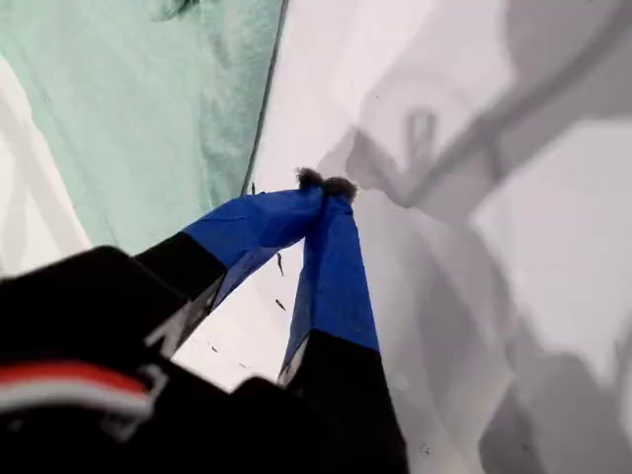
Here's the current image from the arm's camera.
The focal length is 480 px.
extra camera distance the spot at 398,161 compared to the spot at 547,141:
1.4 inches
the spot at 465,275 z distance from camera:
6.3 inches
distance from the spot at 560,159 to the spot at 444,153:
1.3 inches
spatial distance the spot at 592,286 to the spot at 465,275:
1.5 inches
the spot at 444,153 depth (from camera):
6.0 inches
the spot at 587,389 range from camera:
5.6 inches
depth at the spot at 592,286:
5.2 inches
distance from camera to the spot at 560,159:
5.1 inches
